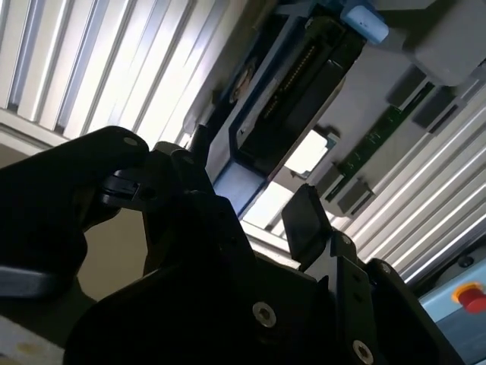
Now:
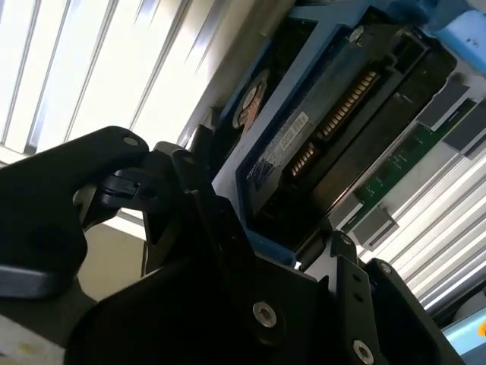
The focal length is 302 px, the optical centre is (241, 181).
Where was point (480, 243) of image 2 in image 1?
[454, 217]
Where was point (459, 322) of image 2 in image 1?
[436, 290]
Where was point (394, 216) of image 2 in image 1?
[375, 190]
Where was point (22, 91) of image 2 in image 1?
[54, 78]
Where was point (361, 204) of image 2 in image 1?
[342, 176]
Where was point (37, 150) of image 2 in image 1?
[64, 129]
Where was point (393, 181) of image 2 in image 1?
[369, 155]
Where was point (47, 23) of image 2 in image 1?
[77, 21]
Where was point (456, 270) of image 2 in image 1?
[434, 242]
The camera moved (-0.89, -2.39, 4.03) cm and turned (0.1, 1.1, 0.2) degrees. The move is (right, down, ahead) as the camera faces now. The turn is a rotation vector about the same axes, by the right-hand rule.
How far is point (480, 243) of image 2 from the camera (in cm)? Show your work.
Same point in image 1: (454, 217)
Lens distortion: small
Without the rotation = (454, 217) rotated by (-0.1, -1.1, -0.2) degrees = (446, 216)
Disparity in x = 446 - 480 = -34 px
Pixels from centre = 446 - 241 = 205 px
Depth = (focal length * move right - pixels from centre * move ahead) / disparity = (302 * (-0.89) - 205 * 4.03) / (-34) = (-268.78 - 826.15) / (-34) = -1094.93 / (-34) = 32.2 cm
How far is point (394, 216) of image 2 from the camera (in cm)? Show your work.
Same point in image 1: (375, 190)
Lens distortion: small
Without the rotation = (375, 190) rotated by (-0.1, -1.1, -0.2) degrees = (368, 190)
Disparity in x = 368 - 394 = -26 px
Pixels from centre = 368 - 241 = 127 px
Depth = (focal length * move right - pixels from centre * move ahead) / disparity = (302 * (-0.89) - 127 * 4.03) / (-26) = (-268.78 - 511.81) / (-26) = -780.59 / (-26) = 30.0 cm
